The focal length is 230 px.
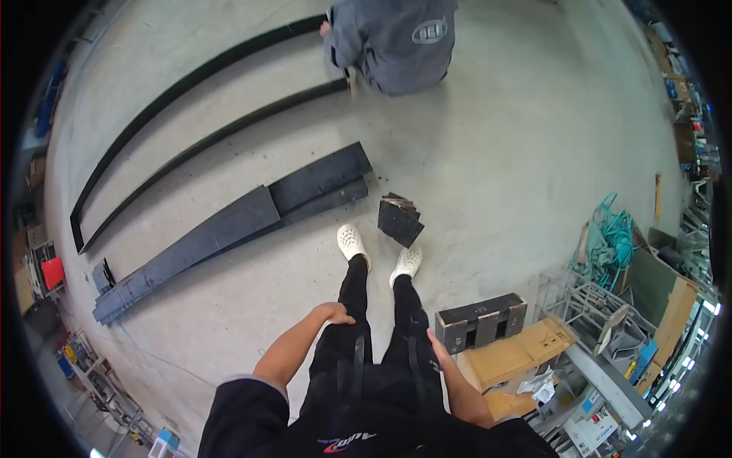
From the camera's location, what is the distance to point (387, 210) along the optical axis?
3.421ft

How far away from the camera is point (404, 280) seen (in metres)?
1.17

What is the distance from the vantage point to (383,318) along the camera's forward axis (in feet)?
4.08

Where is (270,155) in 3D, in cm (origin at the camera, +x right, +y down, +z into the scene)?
(-52.1, -40.5, 108.9)

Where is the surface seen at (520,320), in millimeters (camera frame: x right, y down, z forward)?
(1010, 581, 1260)

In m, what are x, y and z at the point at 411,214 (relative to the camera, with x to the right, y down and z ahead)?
(0.181, -0.084, 1.024)

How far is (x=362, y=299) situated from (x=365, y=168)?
0.56 meters

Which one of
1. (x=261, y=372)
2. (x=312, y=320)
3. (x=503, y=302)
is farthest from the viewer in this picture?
(x=503, y=302)

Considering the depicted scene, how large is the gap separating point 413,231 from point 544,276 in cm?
114.3

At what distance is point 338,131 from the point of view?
3.557 ft

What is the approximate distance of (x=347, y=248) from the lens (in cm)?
116.7

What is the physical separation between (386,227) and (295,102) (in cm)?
77.5

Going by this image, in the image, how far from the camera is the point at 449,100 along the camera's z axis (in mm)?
1118

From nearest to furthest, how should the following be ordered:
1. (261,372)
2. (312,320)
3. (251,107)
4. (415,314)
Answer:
1. (261,372)
2. (312,320)
3. (415,314)
4. (251,107)

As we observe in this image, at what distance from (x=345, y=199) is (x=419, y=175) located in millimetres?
401

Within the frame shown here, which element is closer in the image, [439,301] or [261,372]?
[261,372]

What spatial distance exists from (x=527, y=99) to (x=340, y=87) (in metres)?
1.22

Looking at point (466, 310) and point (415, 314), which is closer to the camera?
point (415, 314)

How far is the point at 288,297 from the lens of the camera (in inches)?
51.25

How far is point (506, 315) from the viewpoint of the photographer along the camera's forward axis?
124.9 cm

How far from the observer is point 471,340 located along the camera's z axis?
1.27 m

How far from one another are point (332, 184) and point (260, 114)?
0.56 metres
